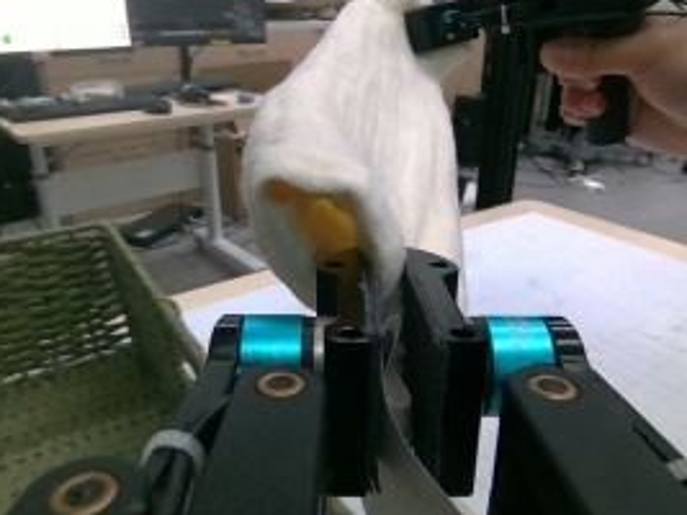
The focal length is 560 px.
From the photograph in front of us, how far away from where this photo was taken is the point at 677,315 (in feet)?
1.766

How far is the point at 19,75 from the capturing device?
1742mm

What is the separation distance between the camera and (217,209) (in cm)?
217.8

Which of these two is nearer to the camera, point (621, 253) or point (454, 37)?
point (454, 37)

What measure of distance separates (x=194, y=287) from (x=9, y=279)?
1666 mm

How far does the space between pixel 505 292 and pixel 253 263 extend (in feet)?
5.120

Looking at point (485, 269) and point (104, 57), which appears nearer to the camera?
point (485, 269)

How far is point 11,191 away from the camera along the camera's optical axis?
101.22 inches

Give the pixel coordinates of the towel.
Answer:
(361, 155)

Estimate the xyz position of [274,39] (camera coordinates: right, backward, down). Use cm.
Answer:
(-34.9, -280.5, -108.7)

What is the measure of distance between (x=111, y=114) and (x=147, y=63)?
3.244 feet

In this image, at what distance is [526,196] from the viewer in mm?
3087

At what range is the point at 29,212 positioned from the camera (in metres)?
2.649

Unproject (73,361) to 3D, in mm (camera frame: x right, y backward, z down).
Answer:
(-218, -440, 84)

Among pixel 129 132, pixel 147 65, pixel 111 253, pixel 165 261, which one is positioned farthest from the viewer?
pixel 147 65

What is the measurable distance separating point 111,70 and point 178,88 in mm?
694

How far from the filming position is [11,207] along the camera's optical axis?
2.595m

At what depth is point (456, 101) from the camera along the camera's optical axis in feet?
11.411
